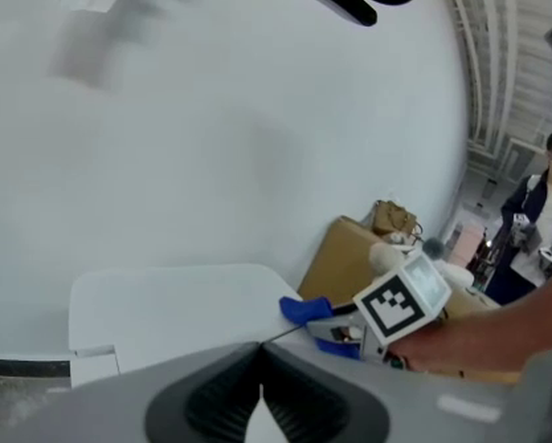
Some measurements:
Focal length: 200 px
From the camera, how far is the spot at (227, 166) in millimeters? A rough figure will do. Leave out the unit. -> 446
What's the depth of the spot at (144, 244) in this frame in millimeters? A rough figure will do. Leave out the unit. -> 388
Distance of the spot at (182, 312) from the lens in millimeters? A rough figure will do. Leave out the unit. -> 245
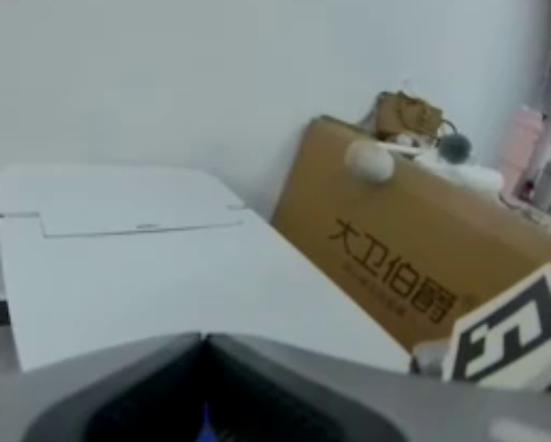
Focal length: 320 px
From the camera, how far is the spot at (28, 240) in millimeters? A rough figure will do. Leave out the unit. -> 284
What's the depth of the spot at (349, 310) in this frame in millimeters? A rough figure will do. Leave out the unit. -> 440
Distance of the spot at (398, 276) from the lens in millimeters? A rough figure will do. Leave out the unit. -> 744
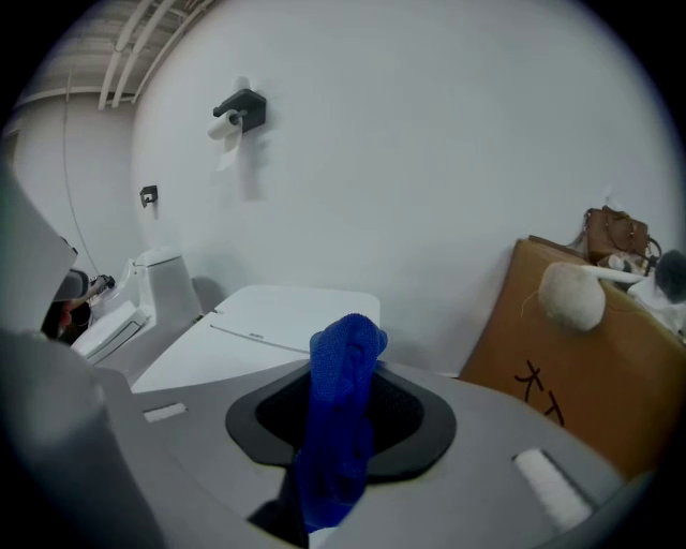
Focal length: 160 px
From the camera, how far is the spot at (363, 320) in millimeters? A rough figure will do. Leave out the unit. -> 96
What's the depth of the spot at (457, 237) in this frame in millimeters? A rough figure will do. Leave out the unit. -> 369
Distance of the spot at (447, 359) from the lens in millimeters? A rough figure will do. Leave out the unit. -> 520
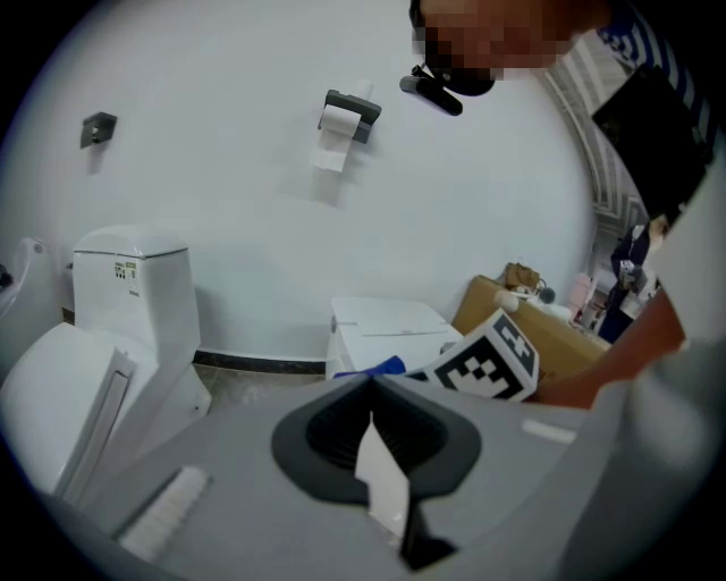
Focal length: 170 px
From the camera, how far is the spot at (511, 221) in millimeters? A rough figure will do. Leave out the unit. -> 817
What's the depth of the spot at (397, 267) in this frame in millimeters? A rough figure will do. Leave out the unit. -> 712
Distance of the spot at (266, 178) from the lens in millimeters? A rough figure will do. Leave out the unit. -> 451
